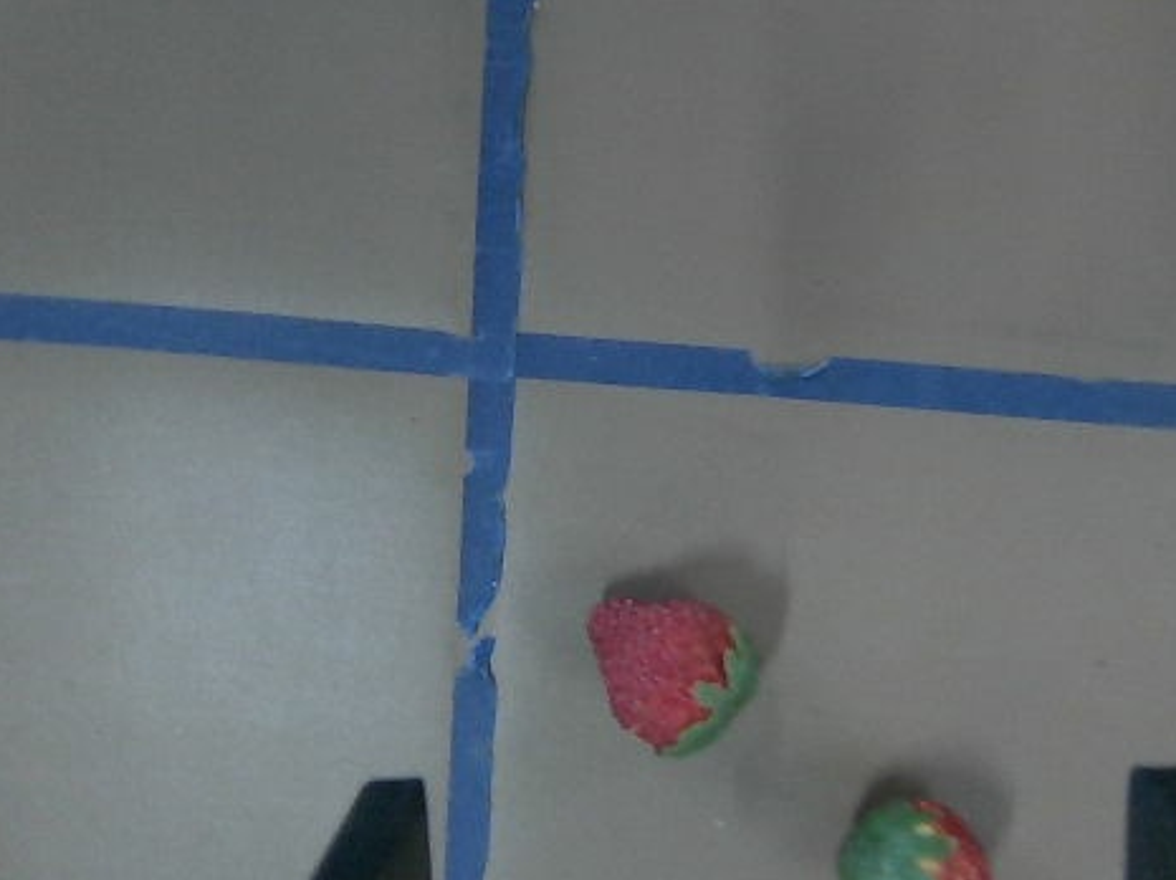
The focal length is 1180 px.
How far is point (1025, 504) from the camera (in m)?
0.253
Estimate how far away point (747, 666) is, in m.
0.240
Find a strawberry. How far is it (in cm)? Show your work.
Pixel: (673, 661)
Edges: (659, 602), (703, 745)
Size in pixels = sqrt((703 - 659)**2 + (745 - 602)**2) = 150 px
True size ~ 2.9 cm
Distance = focal length * true size / size in pixels = 1180 * 2.9 / 150 = 22.8 cm
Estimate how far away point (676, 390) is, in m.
0.249
